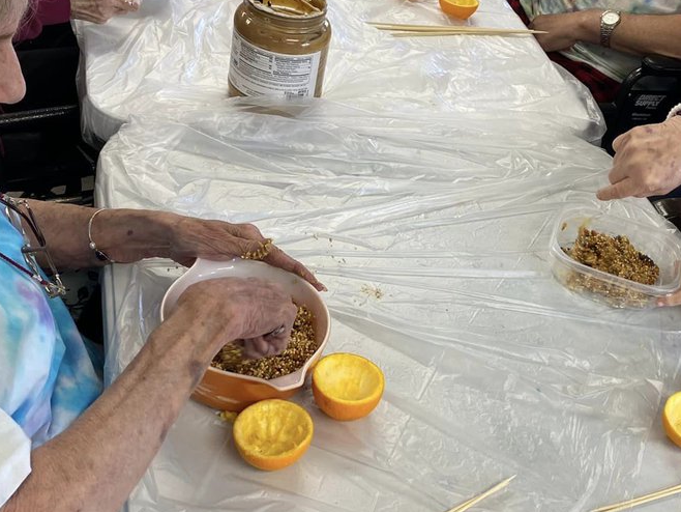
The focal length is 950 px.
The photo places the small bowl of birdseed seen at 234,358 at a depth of 94 centimetres.
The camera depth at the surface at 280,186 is 120 centimetres.
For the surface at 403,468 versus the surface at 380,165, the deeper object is the surface at 380,165.
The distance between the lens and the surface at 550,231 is 123 centimetres.
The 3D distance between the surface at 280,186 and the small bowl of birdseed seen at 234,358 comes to 31 centimetres.
